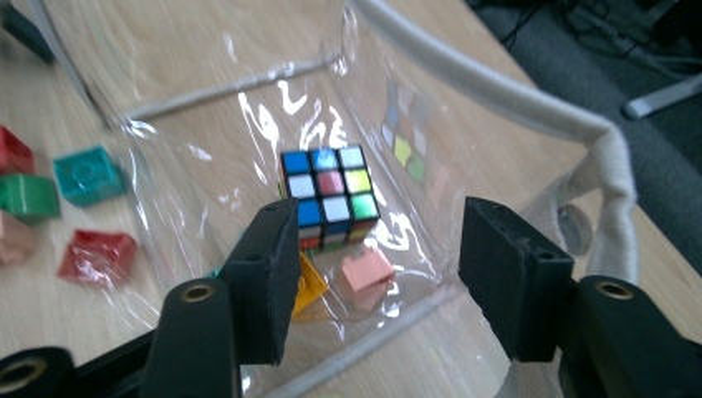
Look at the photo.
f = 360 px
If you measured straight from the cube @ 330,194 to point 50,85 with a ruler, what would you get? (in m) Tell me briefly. About 0.255 m.
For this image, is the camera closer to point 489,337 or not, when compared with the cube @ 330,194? nope
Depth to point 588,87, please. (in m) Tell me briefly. It's 1.396 m away.
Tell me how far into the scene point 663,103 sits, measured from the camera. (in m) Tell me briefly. It's about 1.381 m away.
